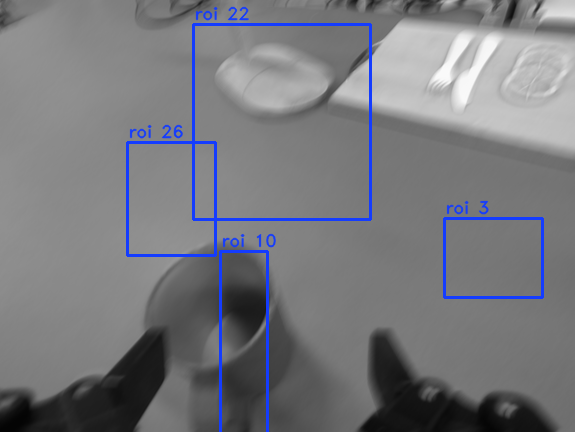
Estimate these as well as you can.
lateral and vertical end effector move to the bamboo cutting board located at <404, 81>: right: 16 cm and up: 22 cm
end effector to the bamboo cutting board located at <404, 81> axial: 32 cm
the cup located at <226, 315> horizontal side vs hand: left
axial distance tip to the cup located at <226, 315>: 14 cm
